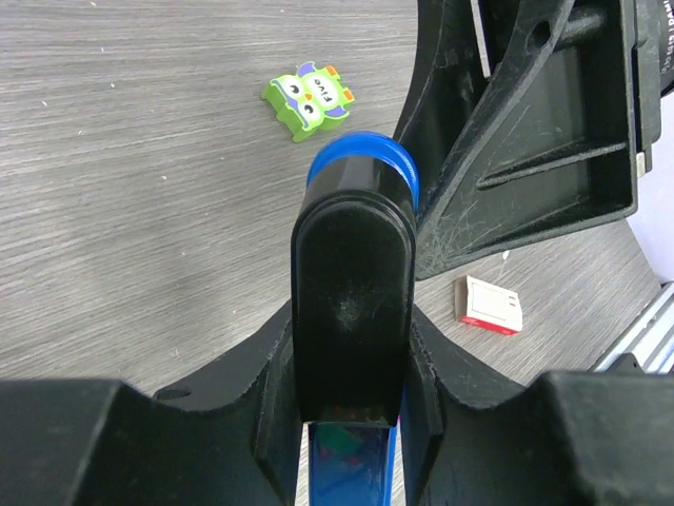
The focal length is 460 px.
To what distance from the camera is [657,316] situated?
0.581m

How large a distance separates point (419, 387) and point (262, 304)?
229 mm

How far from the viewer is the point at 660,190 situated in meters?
0.611

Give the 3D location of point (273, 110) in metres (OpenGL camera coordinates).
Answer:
(-0.050, 0.114, -0.366)

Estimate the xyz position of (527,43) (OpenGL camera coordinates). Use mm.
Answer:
(58, 63, -135)

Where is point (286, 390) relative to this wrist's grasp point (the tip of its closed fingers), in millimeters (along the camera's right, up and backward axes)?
(-16, -13, 43)

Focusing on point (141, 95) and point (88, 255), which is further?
point (141, 95)

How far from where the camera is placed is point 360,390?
0.364ft

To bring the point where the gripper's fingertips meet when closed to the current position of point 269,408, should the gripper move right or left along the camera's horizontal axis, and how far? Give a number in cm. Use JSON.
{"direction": "left", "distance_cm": 1.7}

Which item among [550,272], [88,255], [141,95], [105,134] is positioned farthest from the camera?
[550,272]

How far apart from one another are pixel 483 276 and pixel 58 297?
343mm

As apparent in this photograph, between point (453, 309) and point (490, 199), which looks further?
point (453, 309)

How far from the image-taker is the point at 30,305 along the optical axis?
244 mm

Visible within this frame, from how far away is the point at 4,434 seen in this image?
0.032 metres

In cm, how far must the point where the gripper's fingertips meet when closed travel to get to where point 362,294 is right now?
5.1

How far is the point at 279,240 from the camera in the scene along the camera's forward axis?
1.087 feet

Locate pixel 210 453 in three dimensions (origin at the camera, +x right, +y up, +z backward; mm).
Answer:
(-15, -23, -53)

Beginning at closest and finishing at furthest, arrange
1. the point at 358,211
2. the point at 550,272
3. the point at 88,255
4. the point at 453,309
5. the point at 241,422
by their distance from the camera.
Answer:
the point at 241,422 < the point at 358,211 < the point at 88,255 < the point at 453,309 < the point at 550,272

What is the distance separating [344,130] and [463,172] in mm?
274

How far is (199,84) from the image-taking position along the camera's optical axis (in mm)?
339

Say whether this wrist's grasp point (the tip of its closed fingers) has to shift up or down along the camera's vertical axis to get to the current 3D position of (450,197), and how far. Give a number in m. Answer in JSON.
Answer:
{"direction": "up", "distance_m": 0.036}

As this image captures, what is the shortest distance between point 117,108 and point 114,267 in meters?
0.108

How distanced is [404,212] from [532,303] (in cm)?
40.9

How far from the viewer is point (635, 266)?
0.595m

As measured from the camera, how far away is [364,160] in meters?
0.108

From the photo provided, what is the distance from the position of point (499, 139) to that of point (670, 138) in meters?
0.602

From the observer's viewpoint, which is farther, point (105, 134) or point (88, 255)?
point (105, 134)
